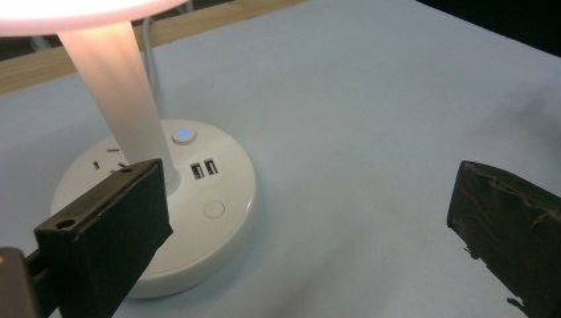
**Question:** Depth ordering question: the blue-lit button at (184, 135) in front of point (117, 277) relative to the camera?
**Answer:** no

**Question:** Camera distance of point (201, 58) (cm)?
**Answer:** 31.2 cm

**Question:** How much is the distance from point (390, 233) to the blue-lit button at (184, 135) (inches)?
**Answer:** 6.1 in

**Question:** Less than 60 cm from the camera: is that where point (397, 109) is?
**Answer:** yes

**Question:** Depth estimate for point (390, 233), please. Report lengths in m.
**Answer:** 0.195 m

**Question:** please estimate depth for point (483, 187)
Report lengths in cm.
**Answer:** 6.5 cm

